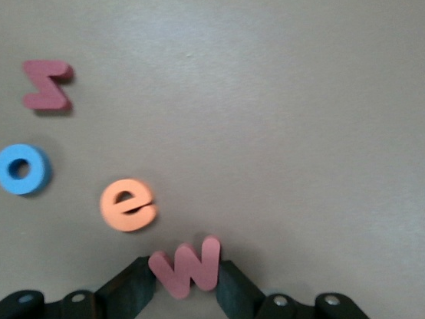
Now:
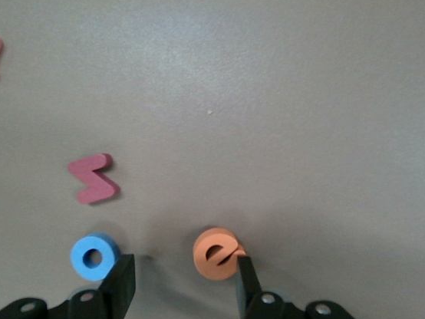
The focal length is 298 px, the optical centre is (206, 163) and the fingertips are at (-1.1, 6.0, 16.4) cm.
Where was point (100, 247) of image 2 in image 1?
[31, 159]
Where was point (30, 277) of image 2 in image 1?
out of view
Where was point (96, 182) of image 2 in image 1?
[48, 89]
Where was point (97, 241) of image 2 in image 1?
[30, 152]
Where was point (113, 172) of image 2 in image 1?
[70, 86]
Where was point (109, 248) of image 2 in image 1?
[40, 162]
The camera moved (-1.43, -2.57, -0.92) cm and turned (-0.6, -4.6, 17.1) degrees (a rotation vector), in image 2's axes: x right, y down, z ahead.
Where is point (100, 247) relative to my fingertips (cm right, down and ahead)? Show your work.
Match in image 1: (31, 159)
Lens distortion: small
With the camera's turn undone = (31, 159) rotated by (0.6, 4.6, -17.1) degrees = (67, 202)
Parallax in y = 202 − 247 = -45 px
Pixels from centre = 202 − 163 = 39 px
Depth = (focal length × move down − pixels from centre × move ahead) ÷ parallax = (298 × (-2.57) − 39 × (-0.92)) ÷ (-45) = (-765.86 − (-35.88)) ÷ (-45) = -729.98 ÷ (-45) = 16.2 cm
Right of the camera = (x − centre x) × depth ÷ focal length = (100 − 206) × 16.2 ÷ 298 = -5.8 cm
Down from the camera = (y − centre y) × depth ÷ focal length = (247 − 163) × 16.2 ÷ 298 = 4.6 cm
Offset = (right, down, depth) − fingertips = (-5.8, 4.6, 16.2) − (-1.1, 6.0, 16.4) = (-4.7, -1.4, -0.2) cm
Between the fingers? maybe
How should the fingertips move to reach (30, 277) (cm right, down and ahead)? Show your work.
Match in image 1: out of view, so can't triangulate
Estimated depth ≈ 17.4 cm
Right of the camera = (x − centre x) × depth ÷ focal length = (30 − 206) × 17.4 ÷ 298 = -10.3 cm
Down from the camera = (y − centre y) × depth ÷ focal length = (277 − 163) × 17.4 ÷ 298 = 6.7 cm
Offset = (right, down, depth) − fingertips = (-10.3, 6.7, 17.4) − (-1.1, 6.0, 16.4) = (-9.2, 0.7, 1.0) cm
Between the fingers? no
